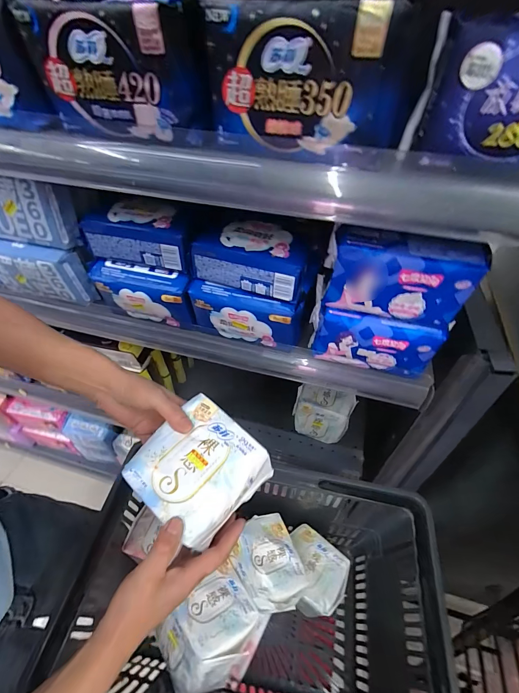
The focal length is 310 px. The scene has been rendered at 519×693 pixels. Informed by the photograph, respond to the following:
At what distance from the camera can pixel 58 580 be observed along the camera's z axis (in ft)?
1.417

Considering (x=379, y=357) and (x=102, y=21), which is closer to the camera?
(x=102, y=21)

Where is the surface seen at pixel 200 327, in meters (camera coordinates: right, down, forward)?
(-0.090, -0.026, 0.472)

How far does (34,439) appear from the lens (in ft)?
3.215

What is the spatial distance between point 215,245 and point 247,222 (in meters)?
0.059

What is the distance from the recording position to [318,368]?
1.514 ft

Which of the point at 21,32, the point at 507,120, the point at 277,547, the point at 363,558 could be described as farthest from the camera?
the point at 363,558

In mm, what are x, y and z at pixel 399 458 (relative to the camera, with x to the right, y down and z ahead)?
(271, 220, 599)

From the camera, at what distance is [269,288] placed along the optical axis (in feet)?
1.277

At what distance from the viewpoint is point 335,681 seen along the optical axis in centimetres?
48.6

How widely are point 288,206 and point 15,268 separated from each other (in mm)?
427

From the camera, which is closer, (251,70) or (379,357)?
(251,70)

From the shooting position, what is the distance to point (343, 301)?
0.376m

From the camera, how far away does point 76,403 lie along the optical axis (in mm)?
776

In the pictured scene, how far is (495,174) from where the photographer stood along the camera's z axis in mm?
268

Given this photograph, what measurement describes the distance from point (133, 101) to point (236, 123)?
0.300ft

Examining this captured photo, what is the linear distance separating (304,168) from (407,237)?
0.126 metres

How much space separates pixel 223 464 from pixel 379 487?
291 millimetres

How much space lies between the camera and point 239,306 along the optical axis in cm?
41.1

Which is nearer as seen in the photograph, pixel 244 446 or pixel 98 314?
pixel 244 446

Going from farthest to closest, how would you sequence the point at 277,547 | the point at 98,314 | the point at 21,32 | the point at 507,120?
1. the point at 98,314
2. the point at 277,547
3. the point at 21,32
4. the point at 507,120

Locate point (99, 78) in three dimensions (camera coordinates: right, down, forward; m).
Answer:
(-0.137, -0.225, 0.279)

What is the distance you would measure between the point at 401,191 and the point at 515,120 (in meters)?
0.082
